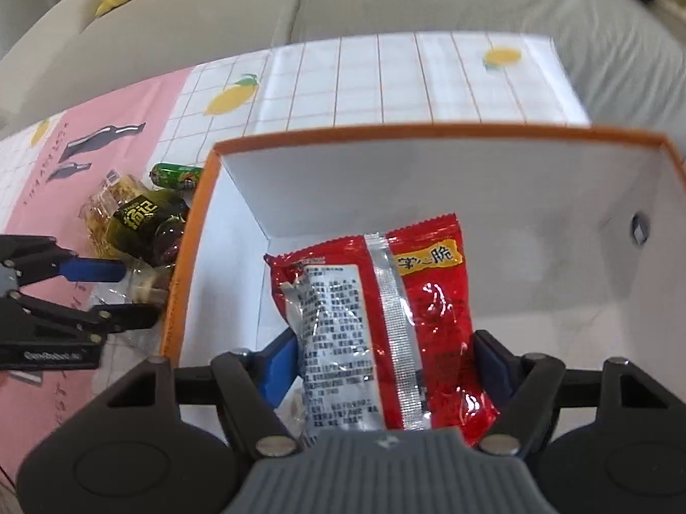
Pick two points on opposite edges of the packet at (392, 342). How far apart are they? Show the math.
True span: about 5.7 cm
Opposite edges: (299, 361), (471, 327)
Span in the image = sqrt((471 - 299)^2 + (361 - 327)^2) = 175 px
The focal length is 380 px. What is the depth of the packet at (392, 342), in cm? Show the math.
Depth = focal length * true span / span in the image = 380 * 5.7 / 175 = 12.4 cm
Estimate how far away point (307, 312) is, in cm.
12.3
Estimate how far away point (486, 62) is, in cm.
41.8
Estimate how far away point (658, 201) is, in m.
0.216
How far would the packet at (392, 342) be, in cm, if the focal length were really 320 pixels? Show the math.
Depth = focal length * true span / span in the image = 320 * 5.7 / 175 = 10.4 cm
